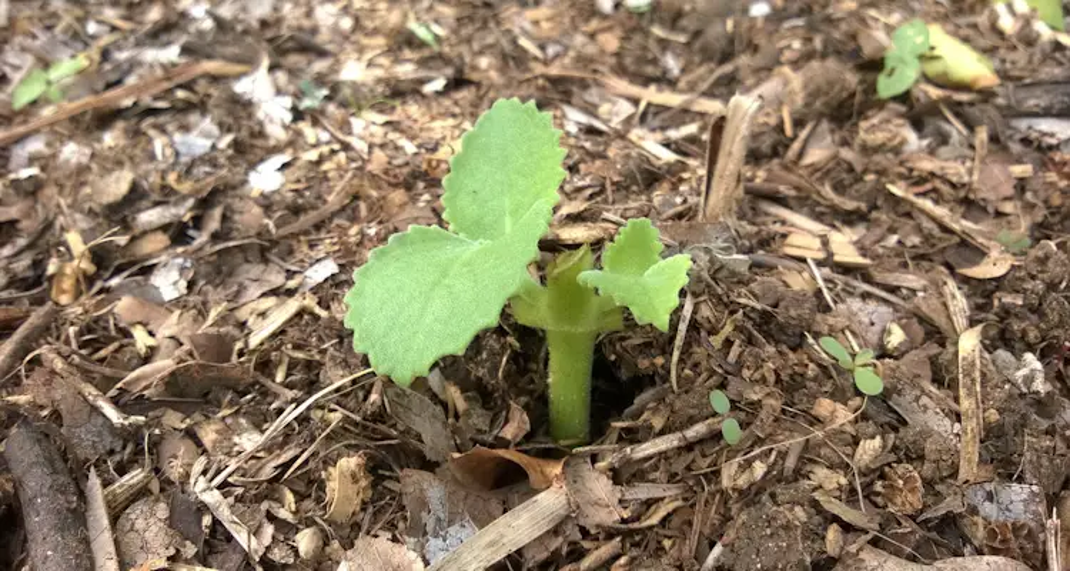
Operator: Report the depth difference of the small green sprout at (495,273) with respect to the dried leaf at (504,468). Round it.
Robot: -3 centimeters
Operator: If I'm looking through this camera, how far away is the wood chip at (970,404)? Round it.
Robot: 23 centimeters
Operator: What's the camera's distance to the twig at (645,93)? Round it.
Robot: 32 centimeters
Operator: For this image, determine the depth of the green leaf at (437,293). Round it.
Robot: 21 centimeters
